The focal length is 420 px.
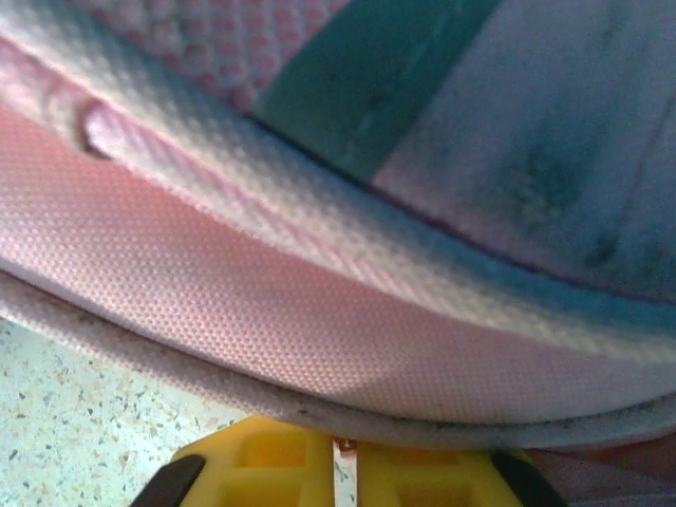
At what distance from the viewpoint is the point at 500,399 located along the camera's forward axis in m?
0.060

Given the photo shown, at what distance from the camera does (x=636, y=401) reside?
0.207ft

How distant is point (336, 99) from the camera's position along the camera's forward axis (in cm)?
4.4

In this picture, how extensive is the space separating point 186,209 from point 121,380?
0.140 m

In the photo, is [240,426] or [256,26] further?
[240,426]

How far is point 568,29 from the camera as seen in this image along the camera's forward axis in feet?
0.154

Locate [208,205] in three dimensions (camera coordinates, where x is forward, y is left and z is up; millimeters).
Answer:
(44, 14, 6)

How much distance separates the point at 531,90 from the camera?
1.86 inches

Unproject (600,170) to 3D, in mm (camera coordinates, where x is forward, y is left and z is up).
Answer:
(49, -31, 11)

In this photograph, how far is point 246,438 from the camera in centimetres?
7.0

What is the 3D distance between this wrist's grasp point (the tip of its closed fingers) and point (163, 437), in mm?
96

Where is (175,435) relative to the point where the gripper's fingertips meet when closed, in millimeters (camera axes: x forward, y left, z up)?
(60, 62, -32)

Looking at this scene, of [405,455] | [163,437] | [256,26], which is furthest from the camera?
[163,437]

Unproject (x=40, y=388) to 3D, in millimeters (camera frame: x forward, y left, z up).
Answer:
(163, 119, -52)

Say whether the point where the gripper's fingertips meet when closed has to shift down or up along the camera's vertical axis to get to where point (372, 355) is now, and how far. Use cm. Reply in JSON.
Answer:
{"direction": "up", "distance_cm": 2.1}

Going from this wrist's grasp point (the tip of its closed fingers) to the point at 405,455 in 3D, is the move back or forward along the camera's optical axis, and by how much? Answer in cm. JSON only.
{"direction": "back", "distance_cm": 3.0}

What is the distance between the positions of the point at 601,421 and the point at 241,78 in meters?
0.071

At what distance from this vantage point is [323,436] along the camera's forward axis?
0.224ft

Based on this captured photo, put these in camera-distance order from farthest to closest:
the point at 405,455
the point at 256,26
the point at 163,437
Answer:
the point at 163,437, the point at 405,455, the point at 256,26

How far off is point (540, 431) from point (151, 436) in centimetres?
14.2

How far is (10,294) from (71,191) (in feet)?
0.057

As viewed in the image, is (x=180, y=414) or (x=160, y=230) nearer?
(x=160, y=230)

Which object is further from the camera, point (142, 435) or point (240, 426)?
point (142, 435)

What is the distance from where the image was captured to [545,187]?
48 mm

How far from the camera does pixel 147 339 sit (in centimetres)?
5.6

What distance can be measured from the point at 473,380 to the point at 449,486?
15 mm
